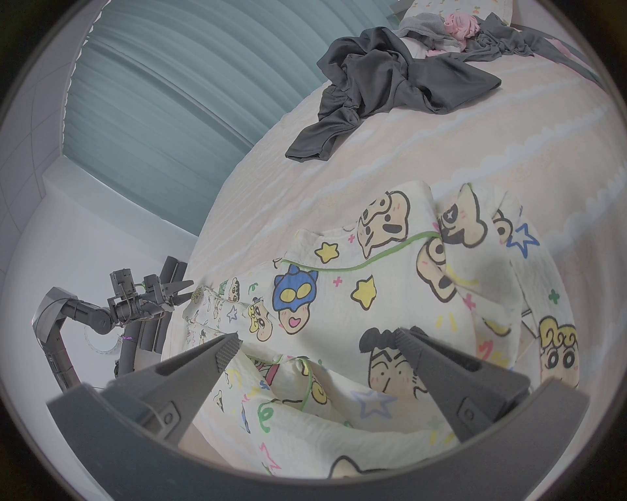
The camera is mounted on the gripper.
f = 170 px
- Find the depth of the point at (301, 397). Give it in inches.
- About 3.9 in from the camera.
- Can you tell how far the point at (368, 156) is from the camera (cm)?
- Approximately 18.3 cm.
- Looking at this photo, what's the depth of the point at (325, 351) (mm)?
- About 103 mm.
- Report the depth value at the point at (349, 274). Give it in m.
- Around 0.128 m.
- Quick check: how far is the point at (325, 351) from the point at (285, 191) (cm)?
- Somewhere around 26.2 cm.
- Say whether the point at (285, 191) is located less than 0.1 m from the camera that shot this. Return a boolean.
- false
